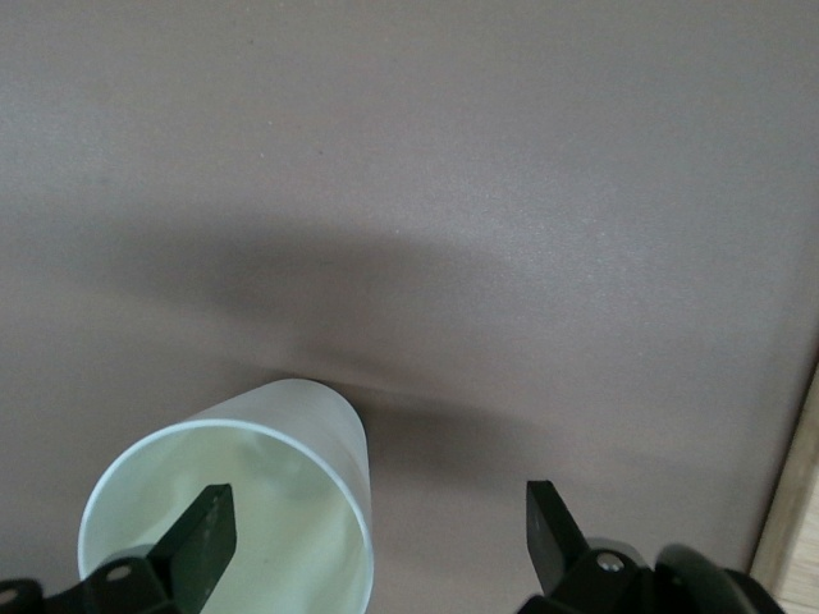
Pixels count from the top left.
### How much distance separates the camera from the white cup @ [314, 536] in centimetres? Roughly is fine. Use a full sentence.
Seen from the camera, the white cup @ [314, 536] lies at a depth of 18 cm.

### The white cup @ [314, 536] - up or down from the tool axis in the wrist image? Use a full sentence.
To aim directly at the white cup @ [314, 536], the end effector must shift, in its own camera frame, down.

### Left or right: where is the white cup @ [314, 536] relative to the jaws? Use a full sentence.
The side of the gripper that the white cup @ [314, 536] is on is the left.

